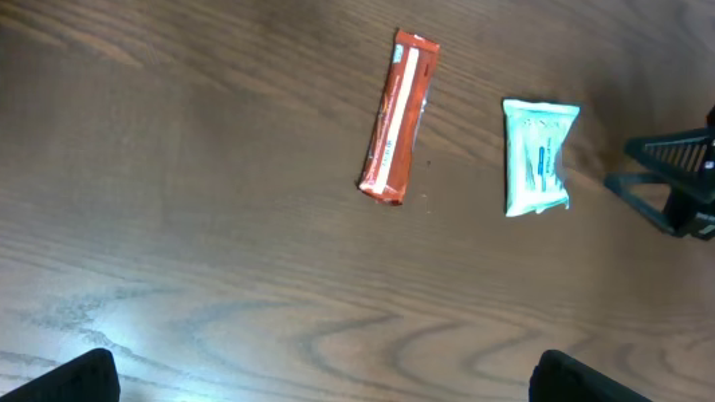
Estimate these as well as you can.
Q1. Measuring x from the photo's centre, increasing to the left, is the pale green packet at pixel (x=539, y=121)'s horizontal error positive or negative?
A1. Negative.

Q2. In the camera view, does sliding the pale green packet at pixel (x=539, y=121) toward the orange snack packet at pixel (x=381, y=184) mean moving it right or left?
A2. Left.

